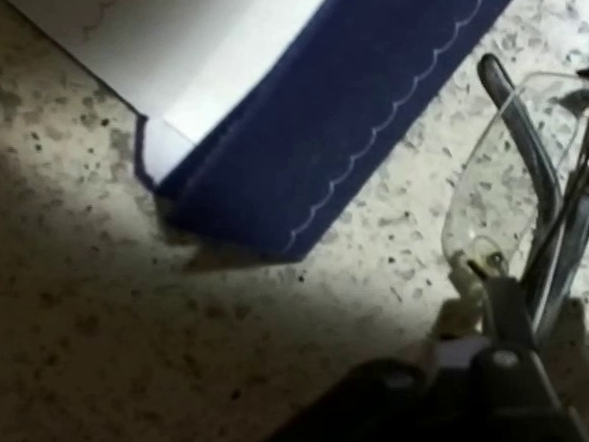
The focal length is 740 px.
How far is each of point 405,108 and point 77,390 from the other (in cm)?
12.8

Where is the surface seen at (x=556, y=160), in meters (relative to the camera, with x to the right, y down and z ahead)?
(0.068, -0.016, 0.186)

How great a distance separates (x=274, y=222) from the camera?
0.184 metres

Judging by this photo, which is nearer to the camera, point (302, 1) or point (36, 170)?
point (302, 1)

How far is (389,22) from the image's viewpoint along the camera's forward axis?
15.9 cm

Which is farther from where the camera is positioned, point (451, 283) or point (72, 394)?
point (72, 394)

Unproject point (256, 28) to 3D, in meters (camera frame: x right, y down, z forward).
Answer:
(-0.010, -0.052, 0.208)

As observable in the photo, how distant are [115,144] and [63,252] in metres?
0.035

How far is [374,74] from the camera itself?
168mm

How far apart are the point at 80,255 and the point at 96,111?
0.042 m

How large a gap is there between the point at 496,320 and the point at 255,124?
0.063m

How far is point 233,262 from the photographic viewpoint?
21.6 cm

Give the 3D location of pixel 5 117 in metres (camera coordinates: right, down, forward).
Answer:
(-0.082, -0.030, 0.234)

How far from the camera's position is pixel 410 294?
0.201m

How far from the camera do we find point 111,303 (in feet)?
0.745

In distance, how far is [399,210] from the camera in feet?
0.659

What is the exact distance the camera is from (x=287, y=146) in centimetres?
16.6

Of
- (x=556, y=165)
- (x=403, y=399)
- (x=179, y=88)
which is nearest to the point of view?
(x=403, y=399)

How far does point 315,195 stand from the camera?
0.188 meters

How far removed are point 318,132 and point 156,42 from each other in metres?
0.070

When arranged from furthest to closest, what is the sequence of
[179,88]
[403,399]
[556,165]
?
[179,88] → [556,165] → [403,399]

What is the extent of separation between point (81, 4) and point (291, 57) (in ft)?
0.321

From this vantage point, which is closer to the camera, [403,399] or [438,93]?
[403,399]
